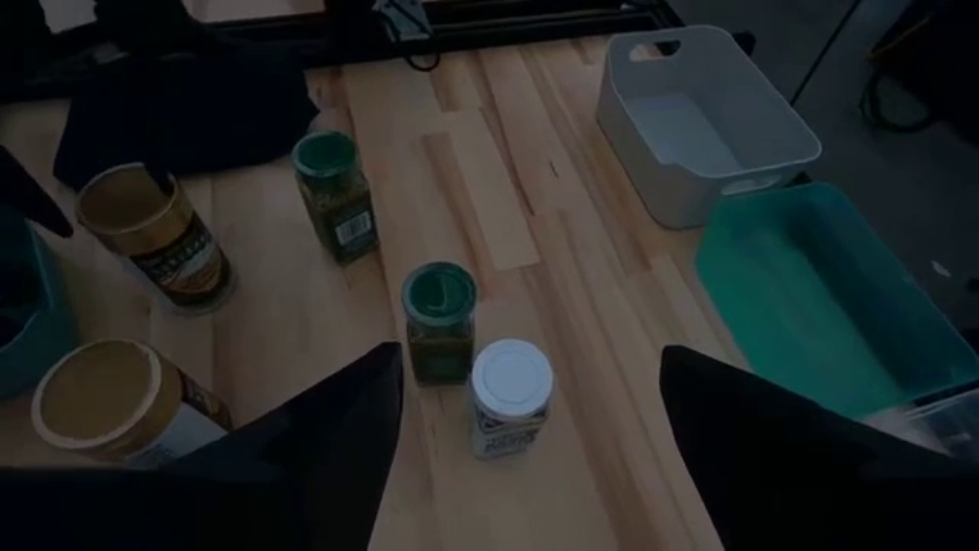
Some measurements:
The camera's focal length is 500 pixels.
Question: If the photo were flipped upside down, which of the white-topped jar near [511, 381] or the green-topped jar near [439, 285] would end up nearer the bottom edge?
Answer: The green-topped jar.

Question: If a tool sits on the left side of the green-topped jar near [439, 285] in the camera's view and pushes it sideways, will the green-topped jar near [439, 285] move away from the gripper?
Answer: No.

Question: From the wrist camera's view, if the gripper slides left, is it moving toward or away from the green-topped jar near [439, 285]?
Answer: Toward.

